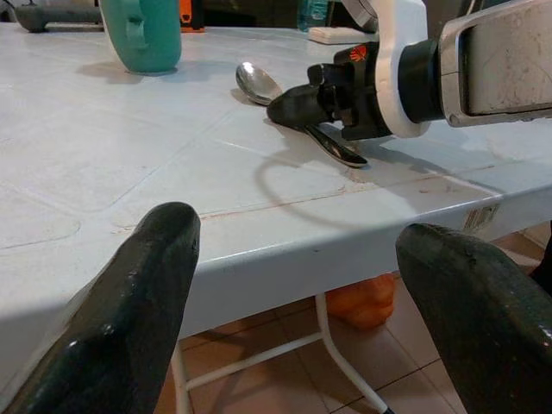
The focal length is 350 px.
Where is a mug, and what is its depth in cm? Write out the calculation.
Pixel: (140, 35)
Edges: (109, 37), (180, 37)
Size in the image = 180 − 109 = 71 px
Real size ≈ 7.3 cm
Depth = focal length × real size / size in the image = 350 × 7.3 / 71 = 36.0 cm
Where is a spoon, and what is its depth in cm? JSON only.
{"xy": [255, 81], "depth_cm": 32.4}
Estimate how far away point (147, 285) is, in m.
0.06
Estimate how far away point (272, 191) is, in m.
0.20
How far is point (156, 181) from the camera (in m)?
0.20
